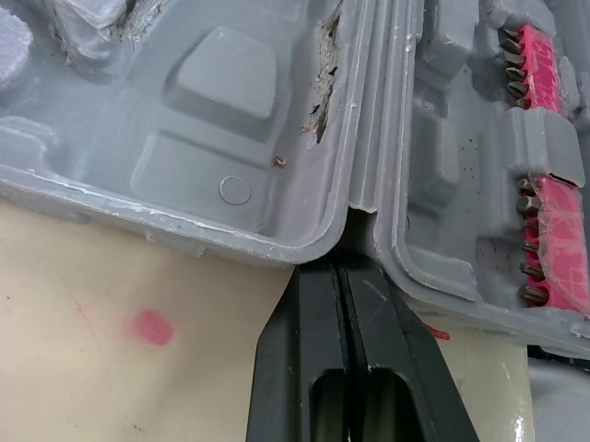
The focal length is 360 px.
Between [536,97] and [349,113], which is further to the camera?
[536,97]

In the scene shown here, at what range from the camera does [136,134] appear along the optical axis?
9.0 centimetres

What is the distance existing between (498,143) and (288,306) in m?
0.10

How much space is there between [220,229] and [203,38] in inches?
2.29

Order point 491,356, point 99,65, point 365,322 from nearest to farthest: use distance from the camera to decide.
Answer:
point 365,322, point 99,65, point 491,356

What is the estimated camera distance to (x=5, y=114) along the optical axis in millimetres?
75

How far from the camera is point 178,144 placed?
3.62 inches

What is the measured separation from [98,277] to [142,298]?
11mm

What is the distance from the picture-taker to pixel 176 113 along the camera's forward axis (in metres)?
0.09

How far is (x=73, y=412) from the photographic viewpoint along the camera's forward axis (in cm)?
7.5

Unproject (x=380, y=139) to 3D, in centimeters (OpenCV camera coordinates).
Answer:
(2.0, -2.1, 9.1)

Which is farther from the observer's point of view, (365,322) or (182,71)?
(182,71)

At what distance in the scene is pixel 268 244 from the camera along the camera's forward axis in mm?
77

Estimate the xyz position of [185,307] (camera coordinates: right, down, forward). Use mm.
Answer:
(-27, 20, 86)

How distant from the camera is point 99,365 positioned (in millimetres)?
79

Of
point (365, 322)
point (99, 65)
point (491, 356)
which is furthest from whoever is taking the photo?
point (491, 356)

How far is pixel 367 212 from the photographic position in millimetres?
84

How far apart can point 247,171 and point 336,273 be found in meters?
0.04

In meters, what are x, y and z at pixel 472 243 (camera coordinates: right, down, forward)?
(0.054, 0.007, 0.113)

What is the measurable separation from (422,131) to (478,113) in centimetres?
3.1

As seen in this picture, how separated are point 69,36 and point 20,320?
0.06 metres

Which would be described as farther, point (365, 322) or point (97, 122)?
point (97, 122)

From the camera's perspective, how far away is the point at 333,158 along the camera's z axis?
0.09 m
